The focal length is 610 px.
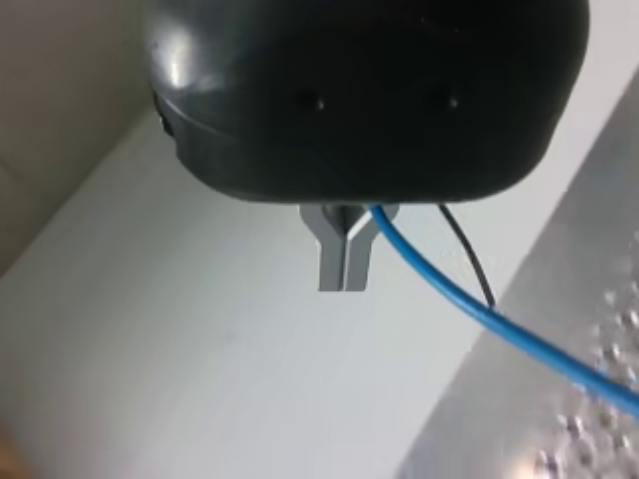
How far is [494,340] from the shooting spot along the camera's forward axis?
0.314m

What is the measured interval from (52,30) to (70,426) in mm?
1336

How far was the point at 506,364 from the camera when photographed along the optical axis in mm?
303

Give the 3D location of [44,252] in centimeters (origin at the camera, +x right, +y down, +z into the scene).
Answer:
(-93.7, 4.4, 203.9)

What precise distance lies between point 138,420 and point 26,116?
123.4 centimetres

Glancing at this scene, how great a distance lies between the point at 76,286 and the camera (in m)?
1.800

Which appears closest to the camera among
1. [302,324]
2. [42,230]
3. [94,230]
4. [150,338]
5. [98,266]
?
[302,324]

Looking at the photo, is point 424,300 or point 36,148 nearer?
point 424,300

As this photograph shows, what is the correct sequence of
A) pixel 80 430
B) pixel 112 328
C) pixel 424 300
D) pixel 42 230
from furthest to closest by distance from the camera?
pixel 42 230, pixel 112 328, pixel 80 430, pixel 424 300

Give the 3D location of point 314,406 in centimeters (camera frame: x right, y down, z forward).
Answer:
(-0.9, 31.0, 111.9)

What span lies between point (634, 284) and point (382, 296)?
916mm

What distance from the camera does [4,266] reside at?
2.091 m

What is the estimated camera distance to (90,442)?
53.16 inches

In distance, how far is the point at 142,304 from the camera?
5.246 feet

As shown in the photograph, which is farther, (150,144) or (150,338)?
(150,144)

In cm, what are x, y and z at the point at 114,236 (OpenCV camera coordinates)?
(-64.4, -1.0, 188.6)

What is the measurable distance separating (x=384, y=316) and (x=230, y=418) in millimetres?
371

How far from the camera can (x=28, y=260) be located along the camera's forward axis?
2061 mm

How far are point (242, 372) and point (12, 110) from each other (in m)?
1.329

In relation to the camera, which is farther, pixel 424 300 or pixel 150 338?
pixel 150 338

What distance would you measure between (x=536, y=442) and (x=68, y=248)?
1.936m

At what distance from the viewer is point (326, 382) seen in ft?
3.753

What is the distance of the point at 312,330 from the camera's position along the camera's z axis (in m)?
1.247
